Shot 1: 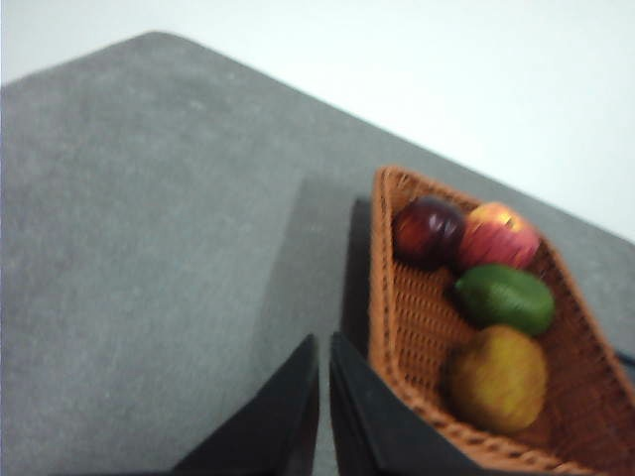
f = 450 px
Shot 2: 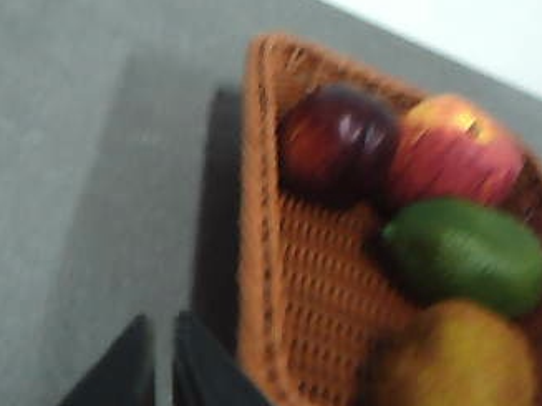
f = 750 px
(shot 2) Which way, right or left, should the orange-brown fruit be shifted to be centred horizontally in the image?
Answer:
left
